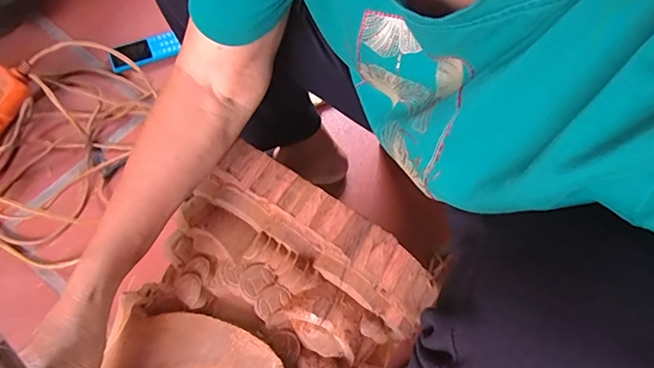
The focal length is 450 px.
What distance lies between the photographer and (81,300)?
1.107 ft

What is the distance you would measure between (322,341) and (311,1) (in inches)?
11.30

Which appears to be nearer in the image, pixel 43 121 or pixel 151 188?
pixel 151 188

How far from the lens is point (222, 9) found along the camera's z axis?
1.052 ft

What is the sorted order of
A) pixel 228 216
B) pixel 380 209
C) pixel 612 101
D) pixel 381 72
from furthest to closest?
1. pixel 380 209
2. pixel 228 216
3. pixel 381 72
4. pixel 612 101

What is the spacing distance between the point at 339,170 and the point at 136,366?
38.5 centimetres

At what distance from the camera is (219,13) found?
0.323 metres

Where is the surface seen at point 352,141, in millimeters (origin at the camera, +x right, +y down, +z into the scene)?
(41, -68, 733)

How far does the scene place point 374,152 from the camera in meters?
0.724

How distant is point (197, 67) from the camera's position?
0.374 meters

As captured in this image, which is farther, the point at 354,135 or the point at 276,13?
the point at 354,135

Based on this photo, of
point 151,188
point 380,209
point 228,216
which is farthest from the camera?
point 380,209

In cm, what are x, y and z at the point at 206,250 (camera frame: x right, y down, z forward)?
(-12.1, 6.6, 43.9)

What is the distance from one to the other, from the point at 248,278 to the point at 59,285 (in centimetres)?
35.7

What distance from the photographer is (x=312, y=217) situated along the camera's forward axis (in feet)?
1.419

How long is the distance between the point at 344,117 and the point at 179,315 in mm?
453

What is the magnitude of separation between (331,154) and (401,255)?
25.1 centimetres

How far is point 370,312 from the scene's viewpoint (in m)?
0.426

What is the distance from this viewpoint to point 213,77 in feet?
1.227

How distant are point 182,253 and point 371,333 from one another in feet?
0.694

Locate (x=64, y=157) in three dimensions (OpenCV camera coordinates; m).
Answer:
(-0.410, -0.041, 0.689)

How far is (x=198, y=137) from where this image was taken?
38.7 centimetres
